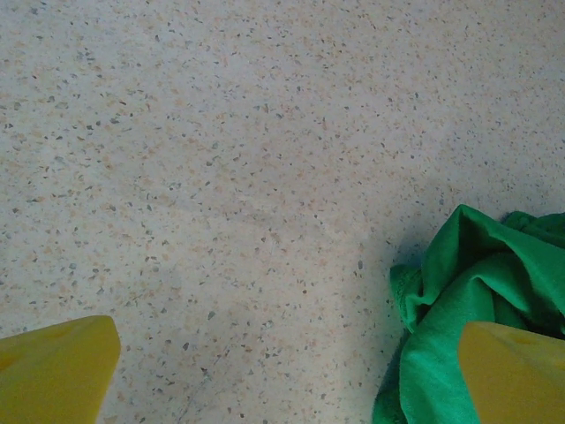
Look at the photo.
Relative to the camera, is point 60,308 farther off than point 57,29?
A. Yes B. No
B. No
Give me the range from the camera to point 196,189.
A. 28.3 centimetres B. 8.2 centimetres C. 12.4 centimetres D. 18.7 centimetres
D. 18.7 centimetres
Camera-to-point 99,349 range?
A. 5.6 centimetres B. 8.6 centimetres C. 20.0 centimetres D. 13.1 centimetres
B. 8.6 centimetres
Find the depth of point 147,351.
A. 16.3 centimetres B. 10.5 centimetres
A. 16.3 centimetres
